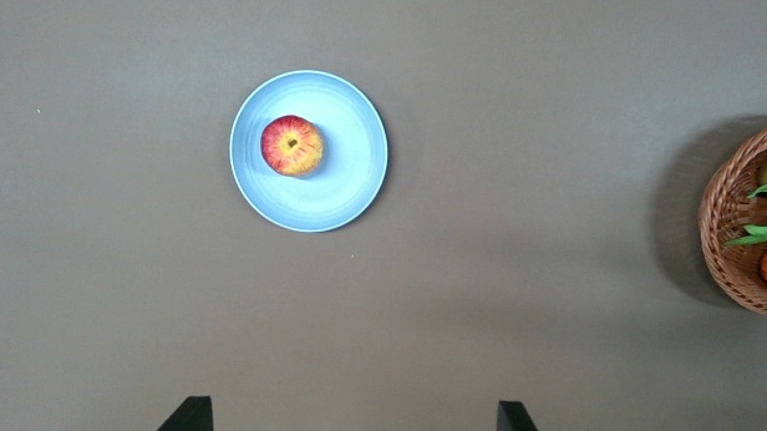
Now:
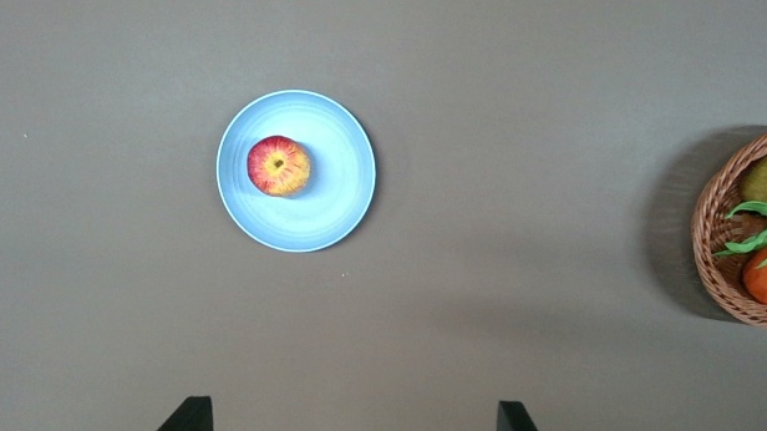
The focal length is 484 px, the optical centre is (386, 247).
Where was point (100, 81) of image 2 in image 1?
[115, 58]
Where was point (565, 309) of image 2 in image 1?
[572, 295]
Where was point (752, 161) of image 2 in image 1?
[761, 151]
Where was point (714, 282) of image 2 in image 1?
[720, 270]
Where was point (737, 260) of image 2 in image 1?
[743, 249]
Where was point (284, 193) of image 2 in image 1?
[297, 173]
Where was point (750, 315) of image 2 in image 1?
[755, 303]
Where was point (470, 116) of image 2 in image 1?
[482, 101]
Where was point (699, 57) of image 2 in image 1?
[711, 47]
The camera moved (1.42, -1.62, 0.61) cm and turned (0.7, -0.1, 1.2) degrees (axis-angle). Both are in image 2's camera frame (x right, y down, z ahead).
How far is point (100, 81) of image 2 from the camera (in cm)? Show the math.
In image 1: (115, 58)
Lens distortion: small
Without the rotation = (115, 58) rotated by (-0.7, 0.1, -1.2) degrees = (114, 71)
Shift in x = 114 - 100 = 14 px
Pixels from centre = 114 - 386 = -272 px
Depth = (focal length * move right - pixels from centre * move ahead) / shift = (484 * 1.42 - (-272) * 0.61) / 14 = (687.28 - (-165.92)) / 14 = 853.2 / 14 = 60.9 cm
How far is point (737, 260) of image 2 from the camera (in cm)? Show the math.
In image 1: (743, 249)
Lens distortion: small
Without the rotation = (743, 249) rotated by (-0.7, 0.1, -1.2) degrees = (744, 247)
Shift in y = 247 - 260 = -13 px
Pixels from centre = 247 - 247 = 0 px
Depth = (focal length * move down - pixels from centre * move ahead) / shift = (484 * (-1.62) - 0 * 0.61) / (-13) = (-784.08 - 0) / (-13) = -784.08 / (-13) = 60.3 cm
